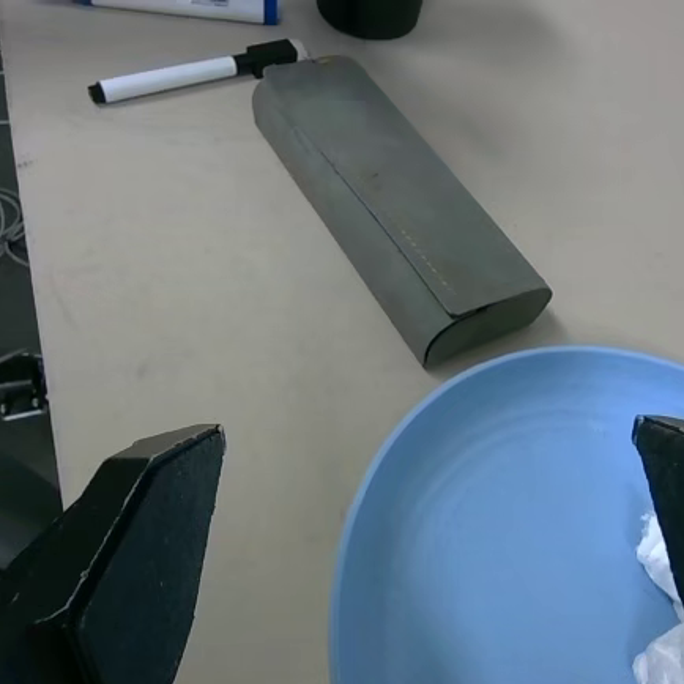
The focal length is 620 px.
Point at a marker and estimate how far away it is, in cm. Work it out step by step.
Location: (282, 51)
Edges: (93, 99), (305, 50)
Apparent size = sqrt((305 - 93)^2 + (99 - 50)^2) = 218 px
Real size ≈ 10.8 cm
Depth = focal length * real size / apparent size = 620 * 10.8 / 218 = 30.7 cm
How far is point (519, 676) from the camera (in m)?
0.170
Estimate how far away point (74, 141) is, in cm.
26.2
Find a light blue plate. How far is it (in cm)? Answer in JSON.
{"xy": [494, 602], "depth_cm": 17.9}
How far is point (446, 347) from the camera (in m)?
0.218
